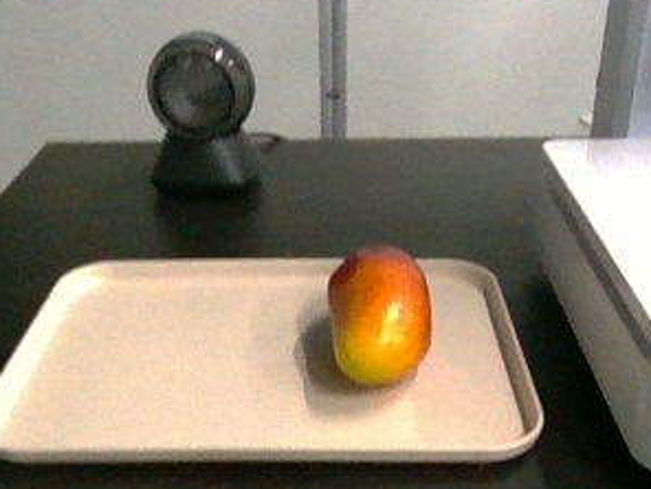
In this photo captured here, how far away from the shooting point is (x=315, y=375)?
1.697ft

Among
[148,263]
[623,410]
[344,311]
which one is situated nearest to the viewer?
[623,410]

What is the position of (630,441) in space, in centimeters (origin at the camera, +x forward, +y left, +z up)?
(41.7, -14.7, -9.5)

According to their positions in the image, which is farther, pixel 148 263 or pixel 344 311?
pixel 148 263

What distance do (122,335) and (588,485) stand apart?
30.1 centimetres

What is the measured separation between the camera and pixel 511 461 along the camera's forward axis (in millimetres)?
443

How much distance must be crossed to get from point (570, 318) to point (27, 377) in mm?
324

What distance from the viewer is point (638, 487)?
418 millimetres

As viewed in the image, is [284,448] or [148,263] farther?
[148,263]

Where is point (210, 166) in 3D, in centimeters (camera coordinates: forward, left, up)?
(78.3, 10.0, 6.6)

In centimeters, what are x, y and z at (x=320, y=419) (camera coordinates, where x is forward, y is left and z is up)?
(47.7, 0.3, -9.6)

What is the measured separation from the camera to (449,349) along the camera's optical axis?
539 millimetres

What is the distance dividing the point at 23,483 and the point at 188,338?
15.2 centimetres

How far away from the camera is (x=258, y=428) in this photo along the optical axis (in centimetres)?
47.2

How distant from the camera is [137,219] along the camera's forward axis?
74.2cm

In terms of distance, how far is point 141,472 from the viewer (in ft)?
1.45

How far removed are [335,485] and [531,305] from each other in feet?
0.73

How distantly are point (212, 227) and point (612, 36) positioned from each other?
1.177 feet

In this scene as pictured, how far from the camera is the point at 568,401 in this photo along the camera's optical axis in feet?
1.60

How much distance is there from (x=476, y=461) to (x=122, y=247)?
0.36m

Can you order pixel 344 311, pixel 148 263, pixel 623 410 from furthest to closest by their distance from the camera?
pixel 148 263 > pixel 344 311 > pixel 623 410

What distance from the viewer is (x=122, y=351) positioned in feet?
1.79
